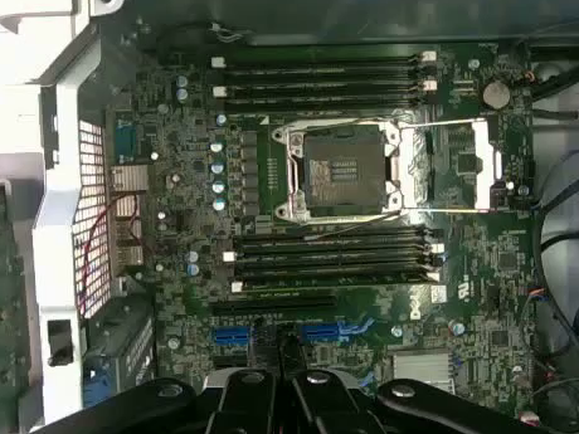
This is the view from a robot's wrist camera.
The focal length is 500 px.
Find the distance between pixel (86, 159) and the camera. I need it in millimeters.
271
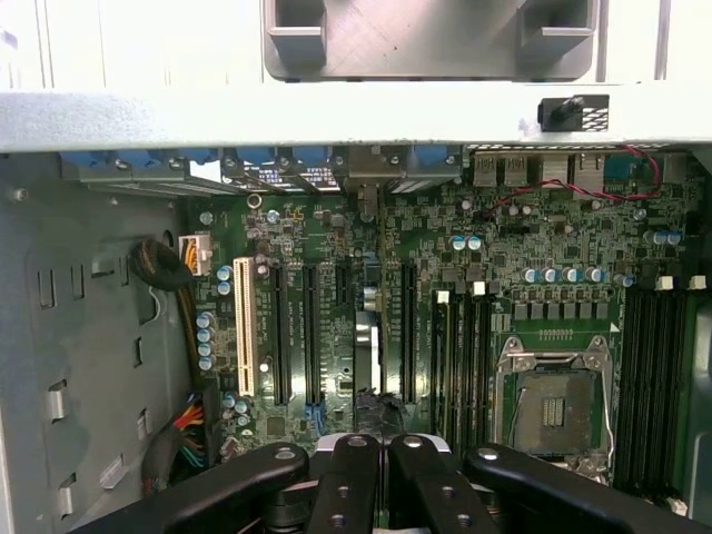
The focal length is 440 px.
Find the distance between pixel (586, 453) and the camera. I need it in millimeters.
288
